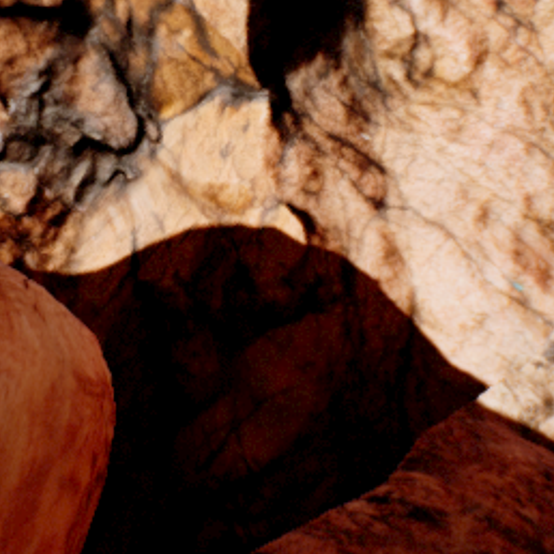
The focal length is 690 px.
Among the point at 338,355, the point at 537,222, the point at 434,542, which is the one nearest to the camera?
the point at 434,542

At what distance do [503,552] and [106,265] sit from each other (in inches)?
375

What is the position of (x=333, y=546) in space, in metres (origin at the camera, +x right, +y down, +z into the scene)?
(0.54, 2.85, 8.40)

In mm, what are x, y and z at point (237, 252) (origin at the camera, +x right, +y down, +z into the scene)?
(-826, -550, 13533)

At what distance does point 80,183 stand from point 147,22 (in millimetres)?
4476

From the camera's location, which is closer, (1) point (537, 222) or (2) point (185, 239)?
(1) point (537, 222)

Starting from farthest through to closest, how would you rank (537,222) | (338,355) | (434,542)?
1. (537,222)
2. (338,355)
3. (434,542)

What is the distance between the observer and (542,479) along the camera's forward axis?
337 inches

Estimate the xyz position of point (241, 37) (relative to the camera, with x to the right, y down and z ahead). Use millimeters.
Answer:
(-728, -4955, 13591)

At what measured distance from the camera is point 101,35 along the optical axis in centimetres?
1452

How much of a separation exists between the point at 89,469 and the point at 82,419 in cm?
68

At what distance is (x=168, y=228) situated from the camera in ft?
47.5

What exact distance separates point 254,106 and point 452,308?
18.0 ft

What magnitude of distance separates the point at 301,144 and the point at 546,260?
4.74 metres

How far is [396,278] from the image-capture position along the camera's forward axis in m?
12.5

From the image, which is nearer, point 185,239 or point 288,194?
point 288,194

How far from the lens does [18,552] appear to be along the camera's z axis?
5571 millimetres

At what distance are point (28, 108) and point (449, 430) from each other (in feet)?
37.9

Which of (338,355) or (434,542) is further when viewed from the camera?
(338,355)

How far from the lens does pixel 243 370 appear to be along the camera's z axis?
12.8 meters

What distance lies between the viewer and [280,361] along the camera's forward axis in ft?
40.3

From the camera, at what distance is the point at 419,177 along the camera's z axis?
1383cm

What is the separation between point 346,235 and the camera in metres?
13.1
